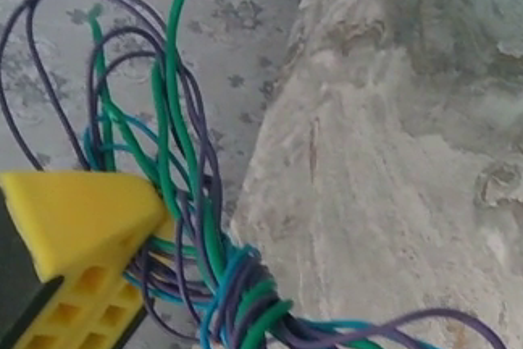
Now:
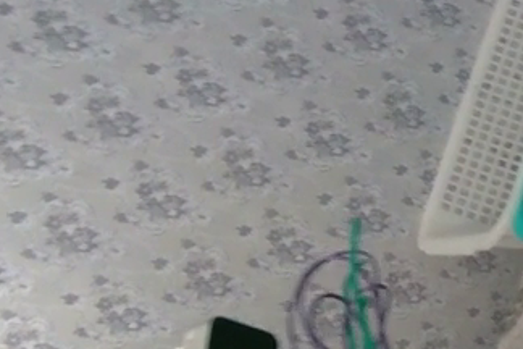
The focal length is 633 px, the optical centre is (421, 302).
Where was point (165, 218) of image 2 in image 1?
out of view
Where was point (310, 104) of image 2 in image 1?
out of view
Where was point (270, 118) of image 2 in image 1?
out of view
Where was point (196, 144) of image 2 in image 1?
out of view
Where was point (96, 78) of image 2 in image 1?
out of view
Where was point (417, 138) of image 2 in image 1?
out of view
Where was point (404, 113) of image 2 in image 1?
out of view
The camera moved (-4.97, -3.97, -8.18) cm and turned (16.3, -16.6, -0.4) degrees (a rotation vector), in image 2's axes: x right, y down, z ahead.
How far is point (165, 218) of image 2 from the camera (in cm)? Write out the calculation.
Same point in image 1: out of view, so can't triangulate
Depth ≈ 61.0 cm
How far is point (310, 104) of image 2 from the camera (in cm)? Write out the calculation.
Same point in image 1: out of view, so can't triangulate
Depth ≈ 63.8 cm
